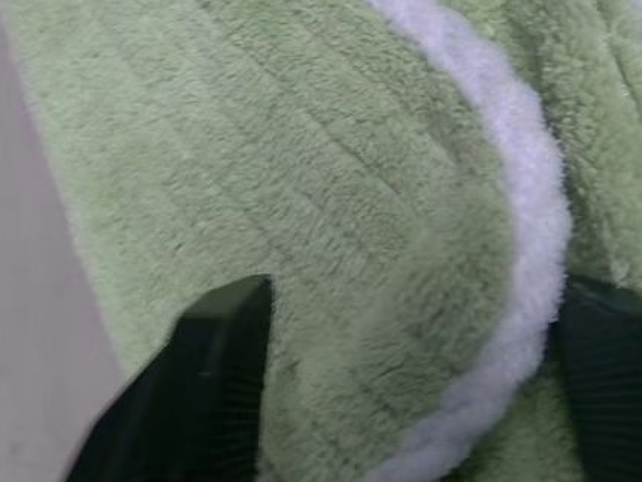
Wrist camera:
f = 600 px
Query: What distance separates the white edging at column 515, row 182 from the camera?
Result: 8.4 centimetres.
Query: Using depth, how far is pixel column 314, row 325 from the white edging at column 515, row 182?
Result: 4.3 centimetres.
Query: Pixel column 385, row 244: more than 5 centimetres from the lens or not?
Result: Yes.
Query: How far is pixel column 257, row 322 from me, looking through this camera?
Result: 9.0 centimetres.
Query: Camera distance of pixel column 405, row 318?
Result: 9.0 centimetres.
Query: How far from the camera would you say pixel column 314, row 325 is?
Result: 10.5 centimetres.
Query: depth of pixel column 601, row 166
Result: 8.5 centimetres.
